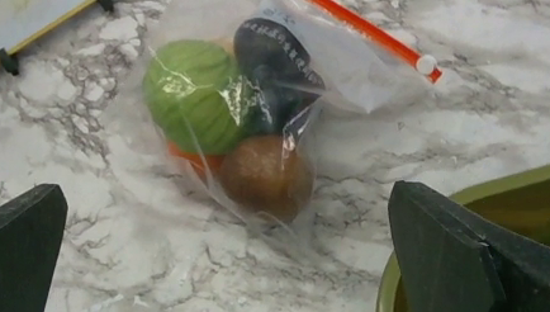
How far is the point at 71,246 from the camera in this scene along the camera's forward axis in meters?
0.547

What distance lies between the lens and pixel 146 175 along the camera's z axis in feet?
1.850

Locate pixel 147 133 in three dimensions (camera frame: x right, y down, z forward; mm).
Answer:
(-138, -24, 588)

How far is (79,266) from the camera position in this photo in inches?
21.03

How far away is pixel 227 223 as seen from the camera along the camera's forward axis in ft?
1.682

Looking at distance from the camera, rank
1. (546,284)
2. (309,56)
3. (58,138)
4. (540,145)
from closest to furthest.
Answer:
(546,284), (309,56), (540,145), (58,138)

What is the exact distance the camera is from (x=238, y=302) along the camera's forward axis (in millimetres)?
475

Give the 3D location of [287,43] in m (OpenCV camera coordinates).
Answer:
(0.009, -0.088, 0.429)

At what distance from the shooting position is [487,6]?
548 millimetres

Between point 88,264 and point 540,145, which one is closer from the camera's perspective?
point 540,145

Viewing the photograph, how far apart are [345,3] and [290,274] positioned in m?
0.304

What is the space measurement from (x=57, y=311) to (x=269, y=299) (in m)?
0.208

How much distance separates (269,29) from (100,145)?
267mm

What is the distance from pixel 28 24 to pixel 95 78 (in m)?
0.123

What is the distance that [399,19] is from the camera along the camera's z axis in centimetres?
57.1

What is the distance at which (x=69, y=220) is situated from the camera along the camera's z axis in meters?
0.564

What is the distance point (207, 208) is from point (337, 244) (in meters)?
0.131

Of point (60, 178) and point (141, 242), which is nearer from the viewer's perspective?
point (141, 242)

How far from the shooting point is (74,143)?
0.611 meters

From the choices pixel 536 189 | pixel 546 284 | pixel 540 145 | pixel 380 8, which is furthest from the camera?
pixel 380 8

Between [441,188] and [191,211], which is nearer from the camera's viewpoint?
[441,188]

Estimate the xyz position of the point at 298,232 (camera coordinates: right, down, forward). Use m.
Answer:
(0.020, 0.067, 0.490)

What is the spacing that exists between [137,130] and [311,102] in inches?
9.32
